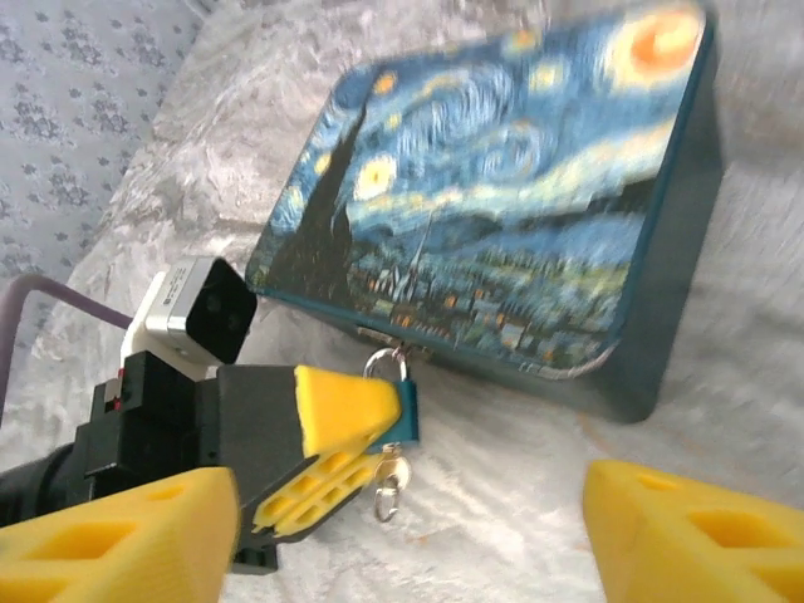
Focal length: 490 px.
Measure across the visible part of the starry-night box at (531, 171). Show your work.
Actual size ≈ 18.2 cm
Opposite edges: (323, 109), (707, 224)
Apparent size = sqrt((707 - 323)^2 + (224 - 109)^2) = 401 px
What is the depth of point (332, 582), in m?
0.228
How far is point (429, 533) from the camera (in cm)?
21.1
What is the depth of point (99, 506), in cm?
7.5
